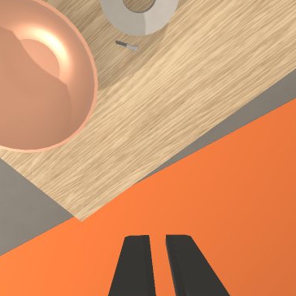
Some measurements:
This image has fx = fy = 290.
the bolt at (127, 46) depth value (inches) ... 11
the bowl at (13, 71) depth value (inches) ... 11
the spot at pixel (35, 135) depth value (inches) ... 11
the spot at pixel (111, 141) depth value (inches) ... 13
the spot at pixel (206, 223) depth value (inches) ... 54
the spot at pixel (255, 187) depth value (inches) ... 51
